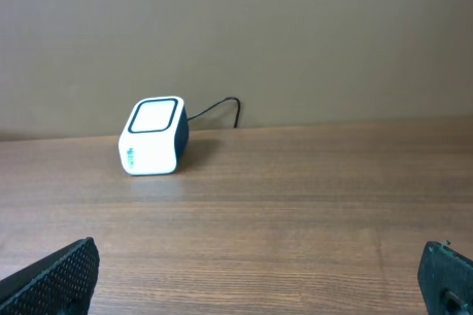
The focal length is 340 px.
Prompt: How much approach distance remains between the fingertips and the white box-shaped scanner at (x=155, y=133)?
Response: About 15.2in

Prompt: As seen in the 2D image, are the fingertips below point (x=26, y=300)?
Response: No

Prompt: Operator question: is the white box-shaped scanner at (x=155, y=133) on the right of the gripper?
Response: No

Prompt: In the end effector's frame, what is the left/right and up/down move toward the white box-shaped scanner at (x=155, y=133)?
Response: Left: 6.3in, then down: 5.4in

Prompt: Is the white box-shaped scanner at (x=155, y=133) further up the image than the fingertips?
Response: Yes

